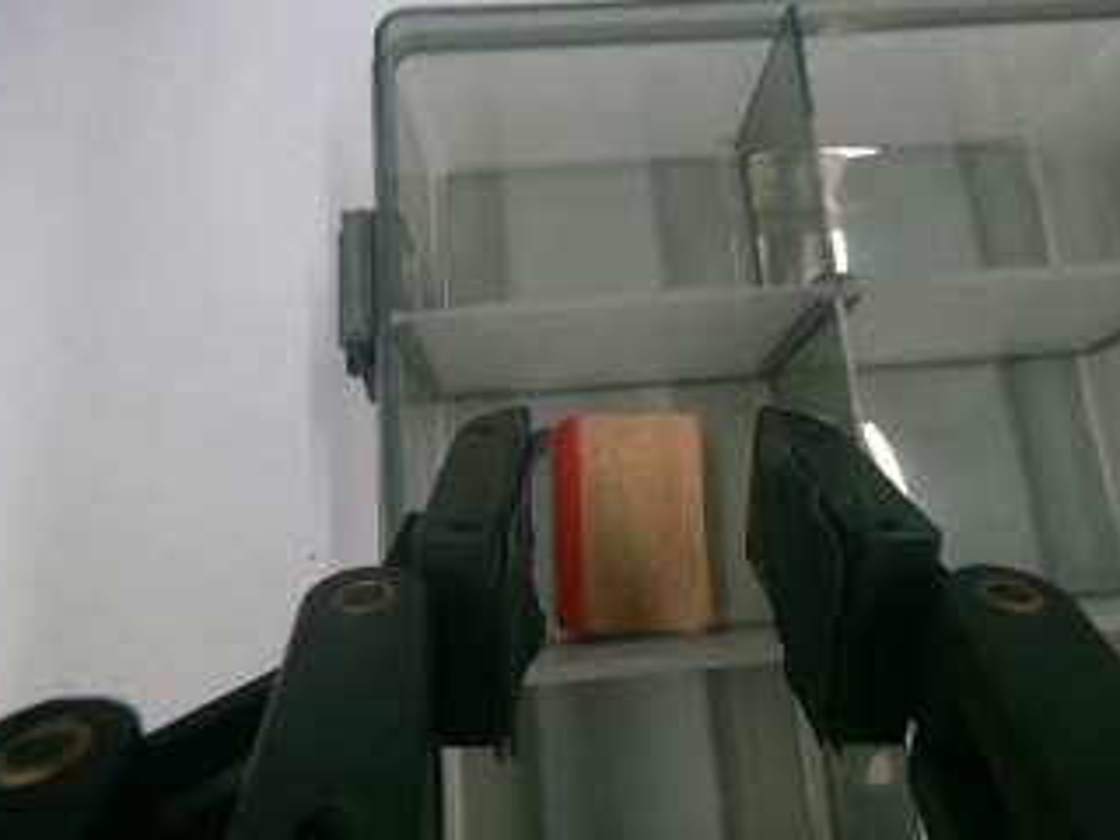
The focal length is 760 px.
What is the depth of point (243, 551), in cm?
13.8
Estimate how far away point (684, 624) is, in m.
0.109
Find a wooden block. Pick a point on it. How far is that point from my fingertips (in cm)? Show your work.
Where the fingertips would meet: at (639, 464), depth ≈ 11.2 cm
Wooden block: at (628, 456), depth ≈ 11.1 cm
Forward = object depth - fingertip depth = 11.1 - 11.2 = -0.1 cm
Right of the fingertips ≈ -0.2 cm
Down from the fingertips ≈ -0.1 cm
Straight-line distance = √(forward² + right² + down²) = √((-0.1)² + (-0.2)² + (-0.1)²) = 0.2 cm
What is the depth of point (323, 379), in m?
0.145
